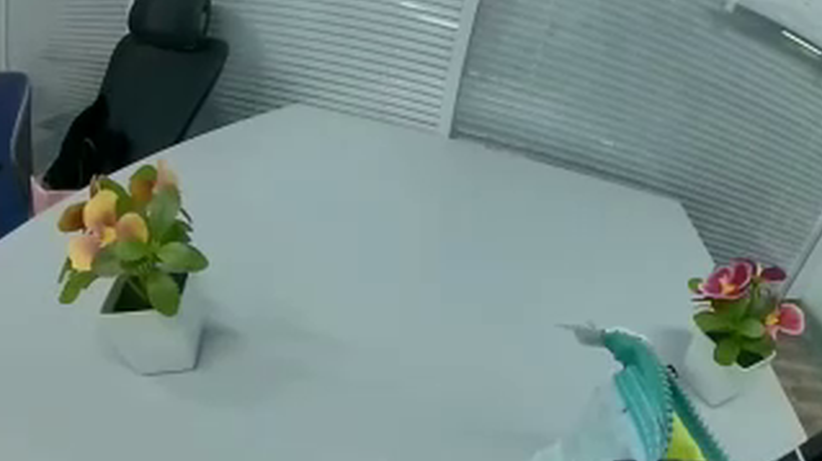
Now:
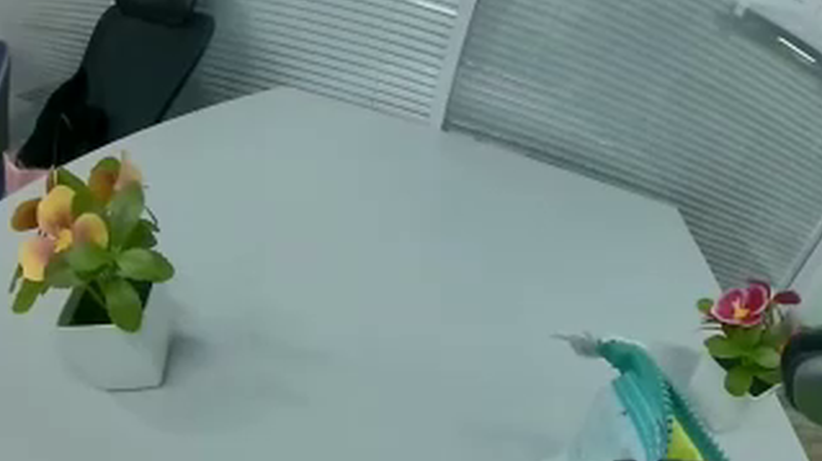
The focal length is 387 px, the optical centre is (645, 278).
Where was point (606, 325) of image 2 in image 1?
[609, 316]
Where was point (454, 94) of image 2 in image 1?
[460, 103]
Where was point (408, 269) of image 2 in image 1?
[420, 265]
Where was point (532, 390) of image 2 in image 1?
[535, 369]
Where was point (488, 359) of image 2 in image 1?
[494, 342]
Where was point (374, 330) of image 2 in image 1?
[390, 319]
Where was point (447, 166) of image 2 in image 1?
[455, 171]
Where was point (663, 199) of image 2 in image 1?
[667, 195]
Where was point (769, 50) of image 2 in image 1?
[764, 43]
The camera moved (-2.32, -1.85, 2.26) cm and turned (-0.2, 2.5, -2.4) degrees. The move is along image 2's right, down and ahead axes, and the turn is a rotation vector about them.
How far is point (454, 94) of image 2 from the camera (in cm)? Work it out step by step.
Match in image 1: (460, 103)
Lens distortion: too large to triangulate
Estimated depth ≈ 76.1 cm
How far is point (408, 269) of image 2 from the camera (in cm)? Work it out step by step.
Match in image 1: (420, 265)
Lens distortion: too large to triangulate
Estimated depth ≈ 38.0 cm
